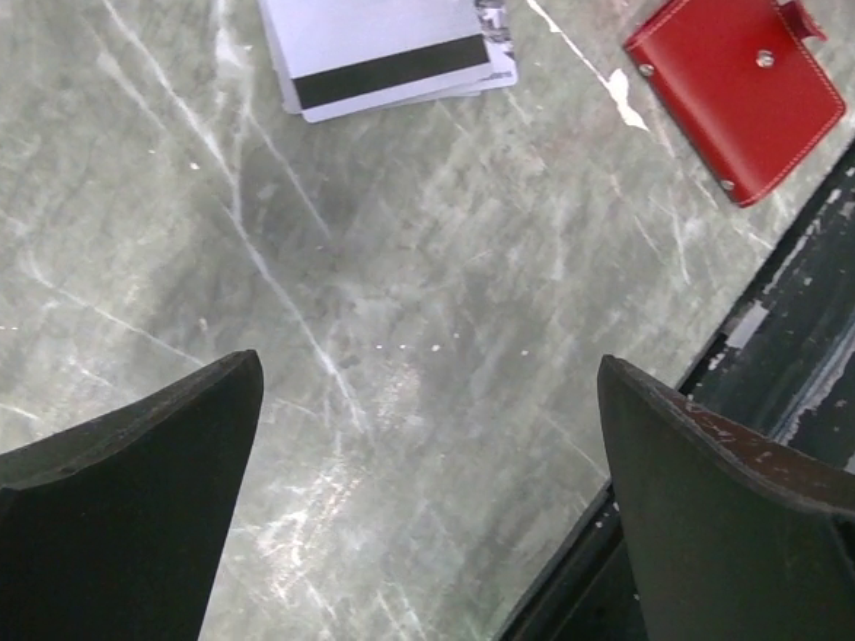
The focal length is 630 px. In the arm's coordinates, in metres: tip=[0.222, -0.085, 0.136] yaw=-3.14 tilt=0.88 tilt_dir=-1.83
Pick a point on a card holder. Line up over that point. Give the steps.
Card holder: at (727, 66)
Spot straight below the gripper: (351, 321)
Error right in the image ≈ 0.179 m
Error up in the image ≈ 0.124 m
Image right, in the arm's axes = (cos(yaw), sin(yaw)) = (cos(-3.14), sin(-3.14)) = (-1.000, -0.002)
Image up, in the arm's axes = (-sin(yaw), cos(yaw)) = (0.002, -1.000)
Move = error right × image right + error up × image up = 0.179 × (-1.000, -0.002) + 0.124 × (0.002, -1.000) = (-0.179, -0.124) m
Goal = tip + move = (0.222, -0.085) + (-0.179, -0.124) = (0.043, -0.209) m
Distance to move = √((-0.179)² + (-0.124)²) = 0.218 m
Lined up before moving (within 0.02 m)? 0.218 ≥ 0.02, so no
